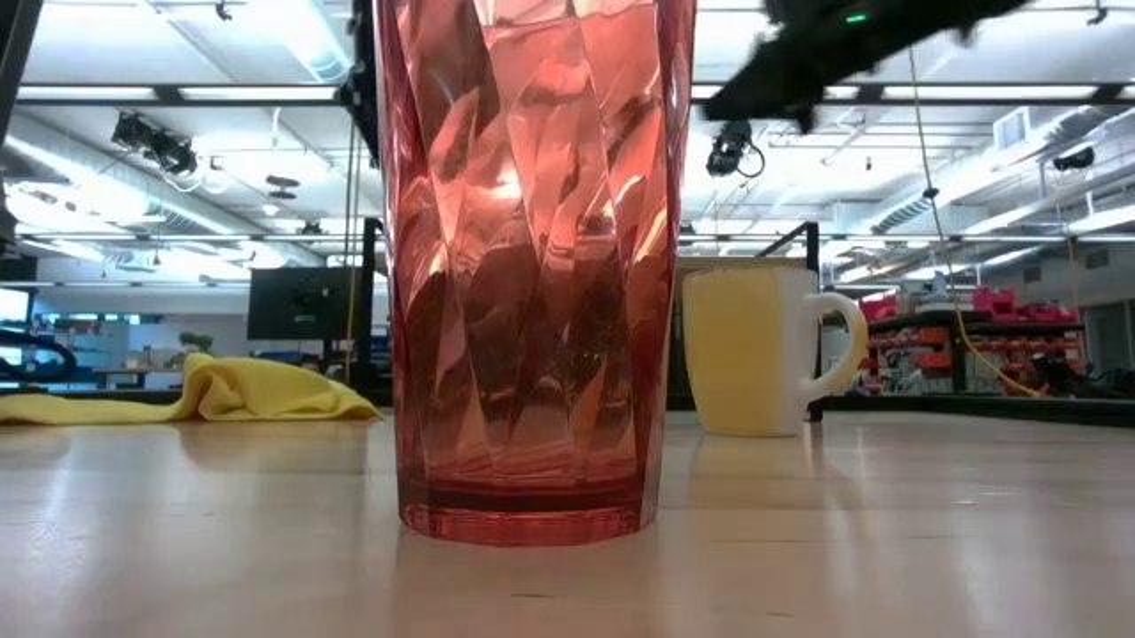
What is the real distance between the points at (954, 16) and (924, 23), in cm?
2.4
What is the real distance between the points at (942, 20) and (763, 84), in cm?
13.6
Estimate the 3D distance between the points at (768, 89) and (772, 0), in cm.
7.8
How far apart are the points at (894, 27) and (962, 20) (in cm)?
4.8
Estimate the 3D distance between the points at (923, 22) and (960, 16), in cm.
2.6
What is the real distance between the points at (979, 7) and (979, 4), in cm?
0.3
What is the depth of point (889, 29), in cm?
45.3
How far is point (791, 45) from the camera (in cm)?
41.4
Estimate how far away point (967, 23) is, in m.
0.44
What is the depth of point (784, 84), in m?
0.48
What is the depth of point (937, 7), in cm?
44.2
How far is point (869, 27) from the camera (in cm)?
45.4
